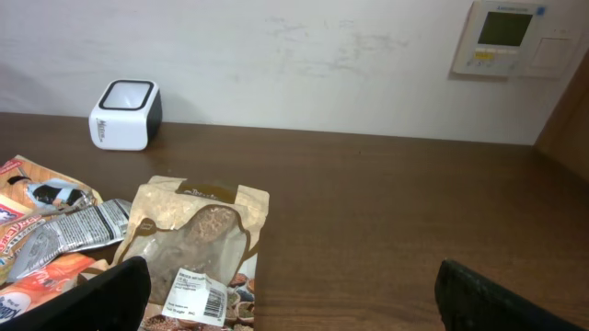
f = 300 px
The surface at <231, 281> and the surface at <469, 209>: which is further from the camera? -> surface at <469, 209>
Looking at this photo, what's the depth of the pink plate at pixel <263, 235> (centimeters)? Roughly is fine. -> can't see any pink plate
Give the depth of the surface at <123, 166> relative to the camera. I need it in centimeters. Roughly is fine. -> 46
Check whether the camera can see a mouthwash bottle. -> no
